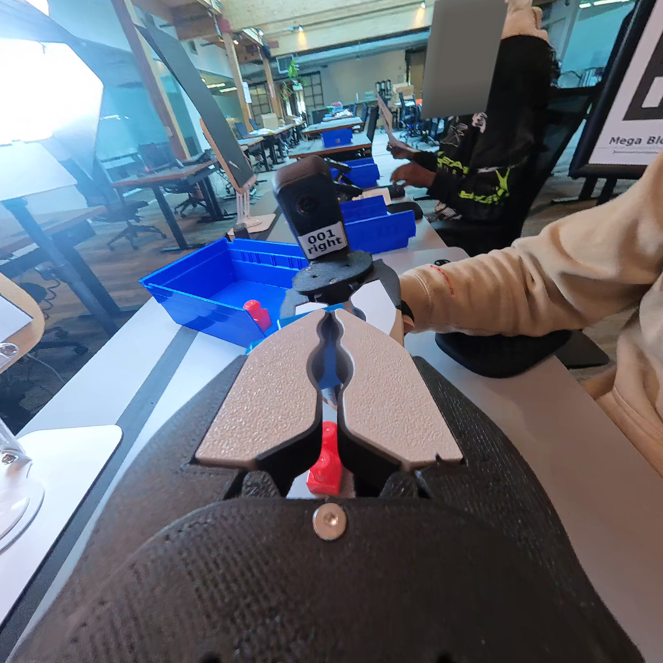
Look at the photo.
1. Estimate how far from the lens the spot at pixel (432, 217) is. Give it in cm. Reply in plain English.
The estimated depth of the spot at pixel (432, 217) from the camera is 111.7 cm.
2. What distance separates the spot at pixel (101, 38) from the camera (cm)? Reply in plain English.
The depth of the spot at pixel (101, 38) is 430.1 cm.
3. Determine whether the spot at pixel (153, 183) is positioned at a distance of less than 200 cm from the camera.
No
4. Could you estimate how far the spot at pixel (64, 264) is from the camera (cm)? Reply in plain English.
The spot at pixel (64, 264) lies at roughly 57.1 cm from the camera.
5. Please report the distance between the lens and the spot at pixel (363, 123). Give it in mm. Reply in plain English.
The distance from the camera to the spot at pixel (363, 123) is 3358 mm.
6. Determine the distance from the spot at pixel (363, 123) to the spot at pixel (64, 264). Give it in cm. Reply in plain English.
The spot at pixel (64, 264) lies at a distance from the spot at pixel (363, 123) of about 377.5 cm.
